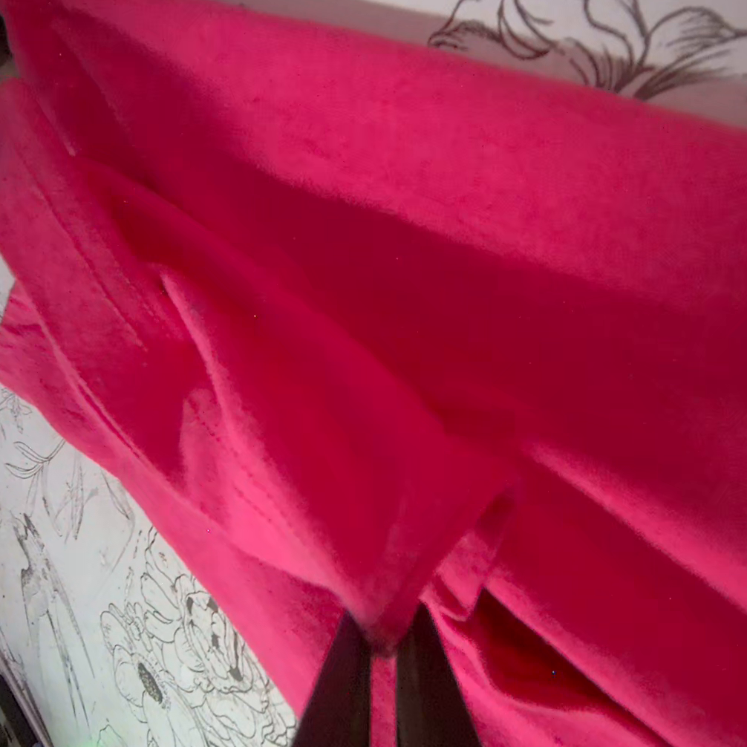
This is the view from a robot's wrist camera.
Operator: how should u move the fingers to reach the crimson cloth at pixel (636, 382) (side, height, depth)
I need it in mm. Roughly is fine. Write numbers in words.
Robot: Right: forty-seven millimetres, up: forty millimetres, forward: twenty millimetres.
